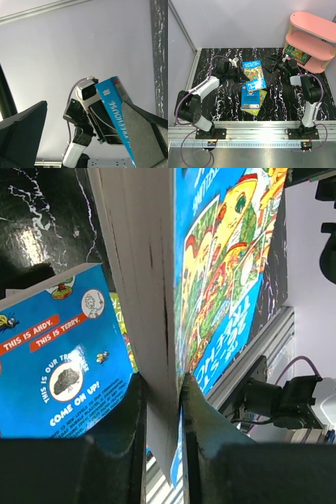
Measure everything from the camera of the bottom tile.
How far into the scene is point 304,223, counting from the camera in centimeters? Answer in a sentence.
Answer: That's 68.0 centimeters.
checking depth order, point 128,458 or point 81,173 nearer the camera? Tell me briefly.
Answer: Closer: point 128,458
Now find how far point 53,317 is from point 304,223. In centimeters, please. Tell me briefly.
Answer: Best guess: 63.7 centimeters.
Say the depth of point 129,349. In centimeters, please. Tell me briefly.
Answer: 31.3 centimeters from the camera.
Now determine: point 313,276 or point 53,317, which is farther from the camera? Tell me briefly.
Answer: Point 313,276.
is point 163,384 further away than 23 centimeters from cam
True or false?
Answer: False
